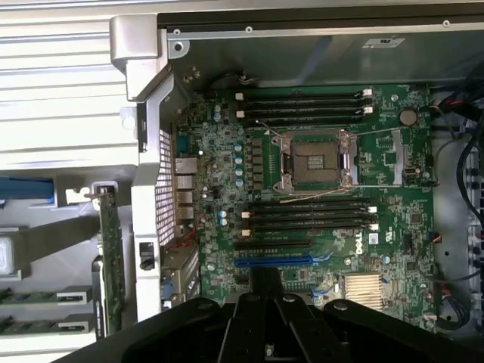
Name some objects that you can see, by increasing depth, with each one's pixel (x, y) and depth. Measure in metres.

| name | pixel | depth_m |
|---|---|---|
| green circuit board | [113, 269] | 0.318 |
| black cable | [241, 76] | 0.323 |
| black cable | [476, 134] | 0.337 |
| blue expansion slot | [305, 259] | 0.351 |
| black memory slot | [369, 218] | 0.352 |
| black memory slot | [283, 112] | 0.352 |
| black memory slot | [271, 243] | 0.353 |
| black memory slot | [355, 224] | 0.354 |
| black memory slot | [296, 119] | 0.354 |
| black memory slot | [286, 210] | 0.354 |
| black memory slot | [350, 200] | 0.355 |
| black cable | [463, 314] | 0.355 |
| green circuit board | [240, 166] | 0.357 |

